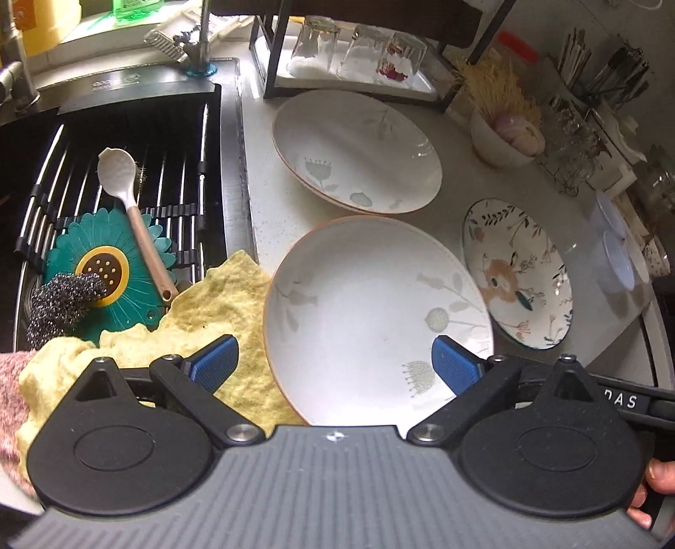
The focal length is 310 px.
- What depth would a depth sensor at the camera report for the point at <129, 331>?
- around 22.9 cm
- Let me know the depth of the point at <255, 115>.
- around 33.0 cm
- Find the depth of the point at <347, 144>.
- around 34.5 cm
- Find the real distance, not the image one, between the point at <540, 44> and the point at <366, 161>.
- around 58.1 cm
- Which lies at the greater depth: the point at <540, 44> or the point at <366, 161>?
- the point at <540, 44>
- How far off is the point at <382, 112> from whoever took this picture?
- around 35.8 cm
